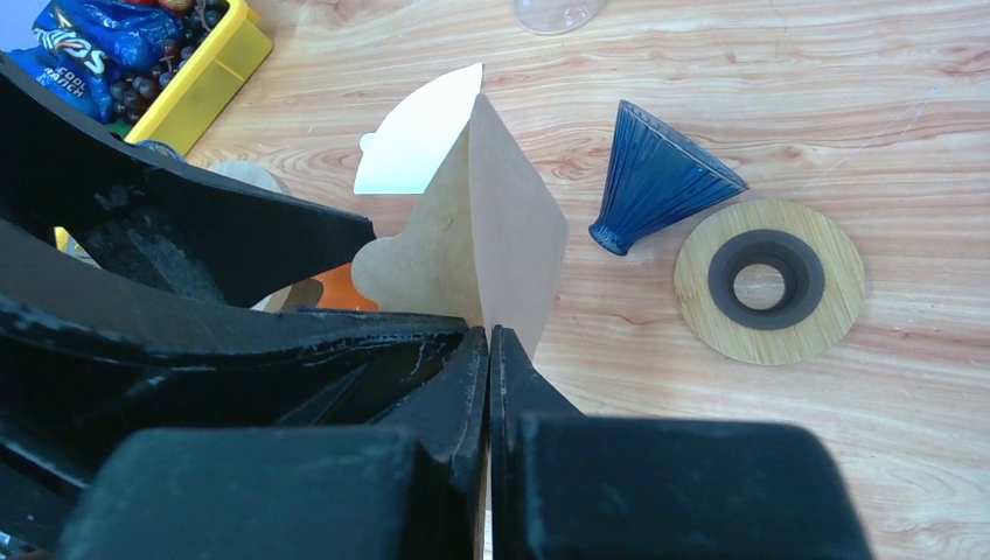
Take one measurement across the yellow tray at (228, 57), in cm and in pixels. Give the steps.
Real size ~ 5.7 cm
Edges: (182, 68), (226, 102)
Size in pixels = sqrt((226 - 182)**2 + (102 - 68)**2) = 56 px
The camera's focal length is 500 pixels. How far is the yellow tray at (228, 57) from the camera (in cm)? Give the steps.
Distance = focal length * real size / size in pixels = 500 * 5.7 / 56 = 50.9 cm
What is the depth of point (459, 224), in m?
0.139
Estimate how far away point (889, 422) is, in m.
0.275
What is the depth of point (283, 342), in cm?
9.5
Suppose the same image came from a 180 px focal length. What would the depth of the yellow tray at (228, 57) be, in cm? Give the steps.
Distance = focal length * real size / size in pixels = 180 * 5.7 / 56 = 18.3 cm
